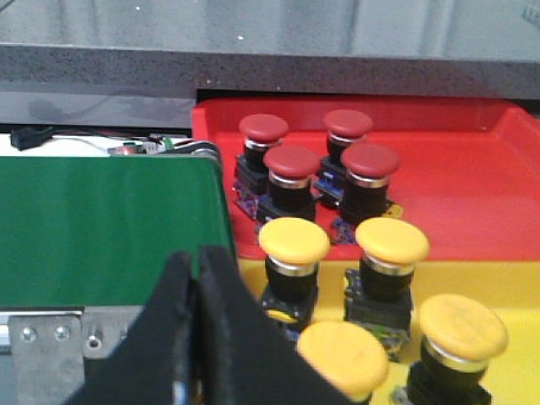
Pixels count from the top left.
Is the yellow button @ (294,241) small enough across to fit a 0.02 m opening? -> Nope.
